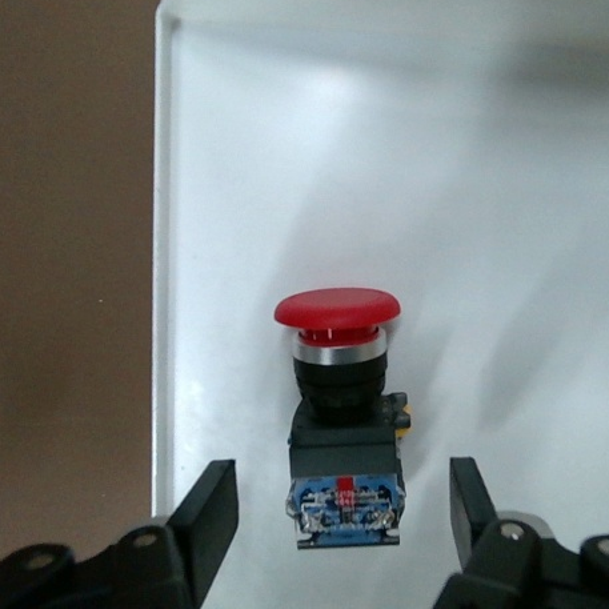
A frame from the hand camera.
What translation, sideways and vertical only, points the jaws at the red button @ [333, 316]?
[A] left: 0.2cm and down: 5.2cm
[B] left: 0.2cm and up: 5.2cm
Answer:
[B] left: 0.2cm and up: 5.2cm
